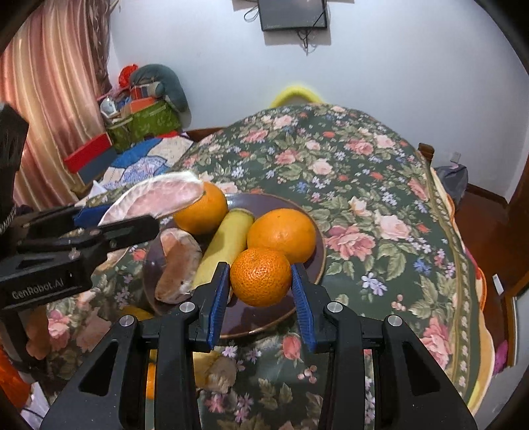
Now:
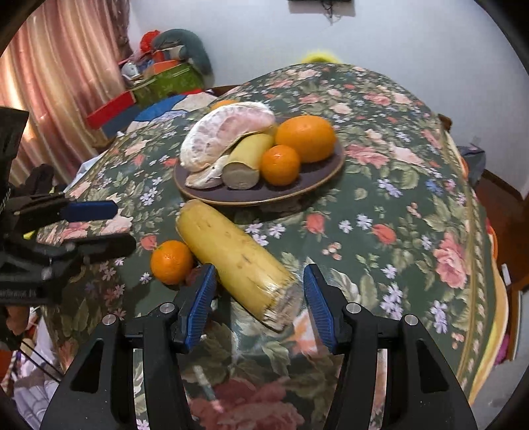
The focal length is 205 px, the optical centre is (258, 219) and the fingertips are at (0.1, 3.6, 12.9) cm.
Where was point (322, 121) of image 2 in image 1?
[301, 221]
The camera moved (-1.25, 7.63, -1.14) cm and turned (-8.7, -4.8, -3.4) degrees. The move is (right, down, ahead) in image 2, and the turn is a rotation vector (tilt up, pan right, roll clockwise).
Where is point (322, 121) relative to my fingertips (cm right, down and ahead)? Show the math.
Match in image 1: (301, 221)
Lens distortion: too large to triangulate
Depth by eye: about 17.8 cm
Right of the camera: about 6.3 cm
Down from the camera: about -9.6 cm
Offset = (right, down, depth) - fingertips = (6.3, -9.6, 17.8) - (0.1, 3.6, 12.9) = (6.2, -13.2, 4.9) cm
Between the fingers? no
